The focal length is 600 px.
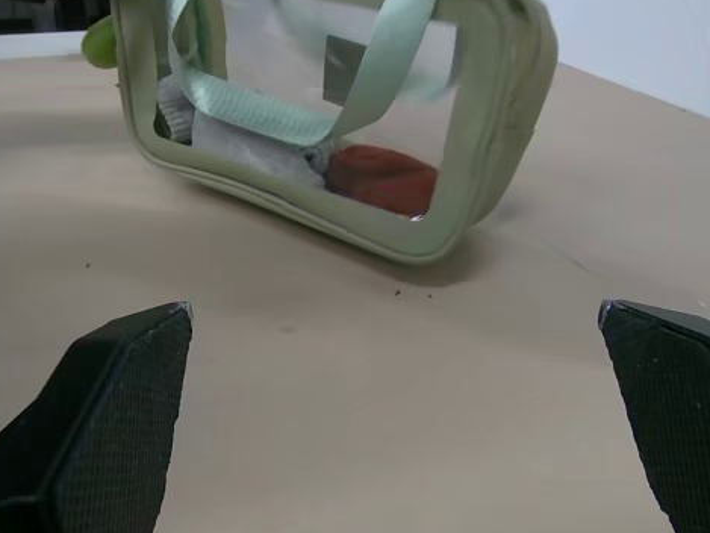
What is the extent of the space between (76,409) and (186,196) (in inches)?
14.37

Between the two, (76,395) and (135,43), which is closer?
(76,395)

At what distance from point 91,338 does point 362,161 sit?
30.2 cm

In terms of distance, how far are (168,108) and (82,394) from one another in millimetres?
384

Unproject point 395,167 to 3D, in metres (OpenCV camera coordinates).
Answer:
(0.024, -0.059, 0.356)

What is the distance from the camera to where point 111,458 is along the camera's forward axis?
67mm

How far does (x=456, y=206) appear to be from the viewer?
0.327 metres

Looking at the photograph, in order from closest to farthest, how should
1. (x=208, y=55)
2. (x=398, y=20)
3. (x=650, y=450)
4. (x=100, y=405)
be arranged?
(x=100, y=405) → (x=650, y=450) → (x=398, y=20) → (x=208, y=55)

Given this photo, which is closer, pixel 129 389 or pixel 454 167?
pixel 129 389

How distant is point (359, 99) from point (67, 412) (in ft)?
0.915

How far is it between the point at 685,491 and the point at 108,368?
75mm

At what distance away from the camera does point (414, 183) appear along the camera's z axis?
13.90 inches

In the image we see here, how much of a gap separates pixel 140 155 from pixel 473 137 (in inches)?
10.77

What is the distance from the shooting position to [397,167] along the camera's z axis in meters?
0.355

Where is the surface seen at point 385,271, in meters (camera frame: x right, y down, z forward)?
(0.018, 0.003, 0.358)

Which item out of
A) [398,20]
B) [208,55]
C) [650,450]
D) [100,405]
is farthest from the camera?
[208,55]

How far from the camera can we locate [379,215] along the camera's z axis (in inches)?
13.41

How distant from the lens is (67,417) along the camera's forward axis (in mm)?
63

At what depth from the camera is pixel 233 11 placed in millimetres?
363

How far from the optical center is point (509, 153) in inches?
12.70

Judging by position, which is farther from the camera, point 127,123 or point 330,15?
point 127,123

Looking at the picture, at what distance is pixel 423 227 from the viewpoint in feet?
1.107

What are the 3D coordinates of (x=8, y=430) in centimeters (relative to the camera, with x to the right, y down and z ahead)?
(-3.6, 1.7, 6.2)
